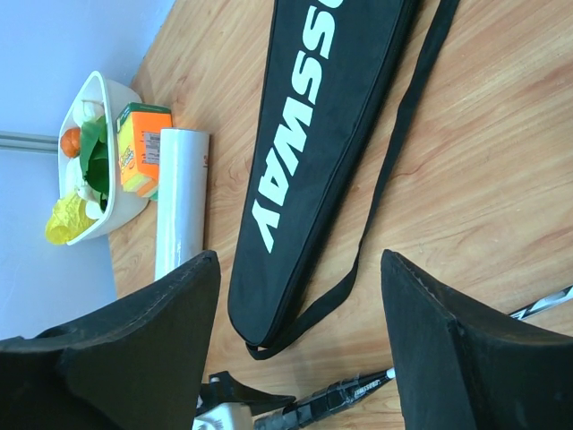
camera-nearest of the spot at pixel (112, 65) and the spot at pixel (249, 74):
the spot at pixel (249, 74)
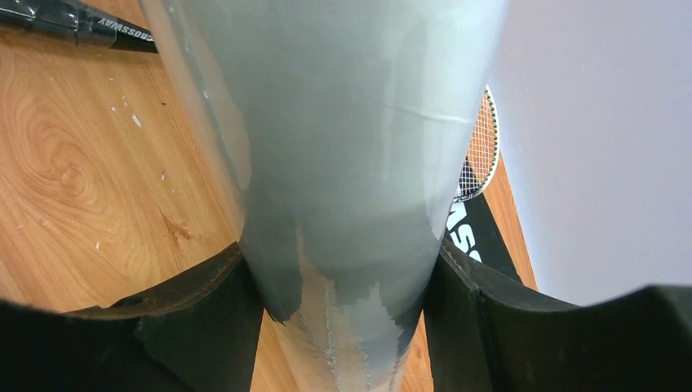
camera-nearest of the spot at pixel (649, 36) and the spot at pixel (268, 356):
the spot at pixel (268, 356)
